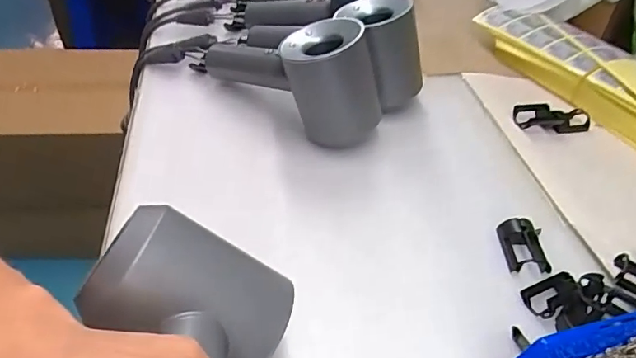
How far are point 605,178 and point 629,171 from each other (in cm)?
2.7

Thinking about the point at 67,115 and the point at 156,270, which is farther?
the point at 67,115

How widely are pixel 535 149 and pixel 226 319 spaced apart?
38.7 centimetres

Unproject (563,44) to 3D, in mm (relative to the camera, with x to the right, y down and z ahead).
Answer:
(291, -159, 598)

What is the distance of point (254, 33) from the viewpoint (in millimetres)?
601

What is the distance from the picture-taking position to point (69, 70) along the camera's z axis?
49.80 inches

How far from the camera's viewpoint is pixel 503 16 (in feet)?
2.156

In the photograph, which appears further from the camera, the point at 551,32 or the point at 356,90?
the point at 551,32

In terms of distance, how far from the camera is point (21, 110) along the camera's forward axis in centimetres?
122.0

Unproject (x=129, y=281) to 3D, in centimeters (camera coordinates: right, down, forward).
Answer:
(-9.4, 5.1, 25.2)

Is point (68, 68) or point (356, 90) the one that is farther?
point (68, 68)

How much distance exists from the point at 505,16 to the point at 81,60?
1.060 metres

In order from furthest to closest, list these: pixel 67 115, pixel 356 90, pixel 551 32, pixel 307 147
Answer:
pixel 67 115, pixel 551 32, pixel 307 147, pixel 356 90

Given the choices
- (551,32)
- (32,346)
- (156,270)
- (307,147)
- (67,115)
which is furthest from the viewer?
(67,115)

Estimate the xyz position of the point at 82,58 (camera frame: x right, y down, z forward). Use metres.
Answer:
(-0.606, -0.311, 1.295)

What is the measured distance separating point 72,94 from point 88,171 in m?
0.233

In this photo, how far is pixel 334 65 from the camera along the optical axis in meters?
0.416

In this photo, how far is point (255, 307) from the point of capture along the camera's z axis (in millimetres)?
273

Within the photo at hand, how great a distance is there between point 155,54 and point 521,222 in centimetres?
45.0

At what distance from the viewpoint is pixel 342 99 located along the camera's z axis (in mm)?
446

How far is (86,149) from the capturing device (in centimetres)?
107.1

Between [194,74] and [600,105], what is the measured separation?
18.06 inches

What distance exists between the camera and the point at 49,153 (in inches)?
42.51
